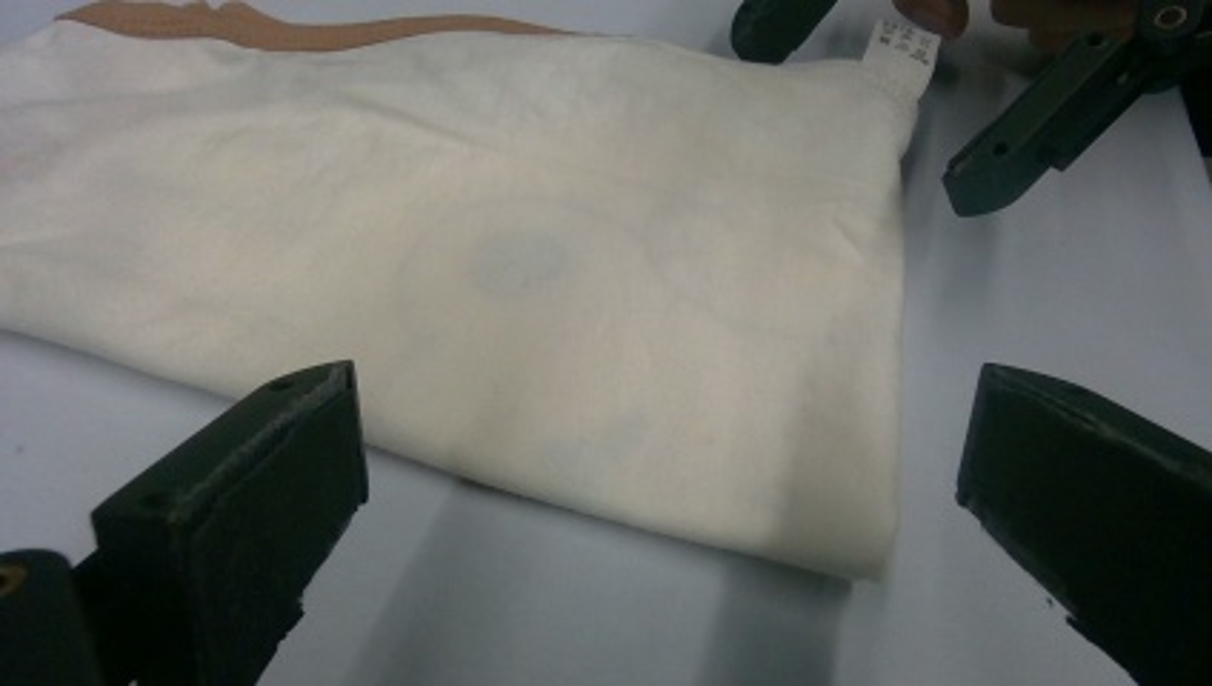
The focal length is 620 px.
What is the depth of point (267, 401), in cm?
7.3
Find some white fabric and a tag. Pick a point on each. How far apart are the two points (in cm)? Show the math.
White fabric: at (570, 224), depth ≈ 15.6 cm
Tag: at (901, 50), depth ≈ 17.0 cm
Offset across the image ≈ 10.4 cm
Depth offset = 17.0 - 15.6 = 1.4 cm
Distance = √(offset across the image² + depth offset²) = √(10.4² + 1.4²) = 10.5 cm
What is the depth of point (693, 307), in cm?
14.3
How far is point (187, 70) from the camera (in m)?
0.167
